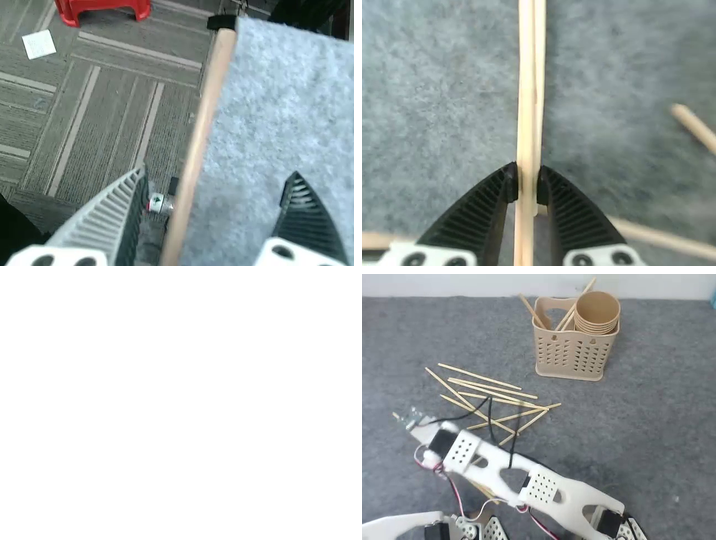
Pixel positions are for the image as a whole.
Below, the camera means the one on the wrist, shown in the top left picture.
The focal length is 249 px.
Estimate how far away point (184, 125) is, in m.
0.92
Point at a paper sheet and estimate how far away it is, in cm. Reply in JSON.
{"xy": [39, 44], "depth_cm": 94.2}
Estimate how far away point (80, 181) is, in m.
0.85
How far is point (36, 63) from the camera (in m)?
0.92
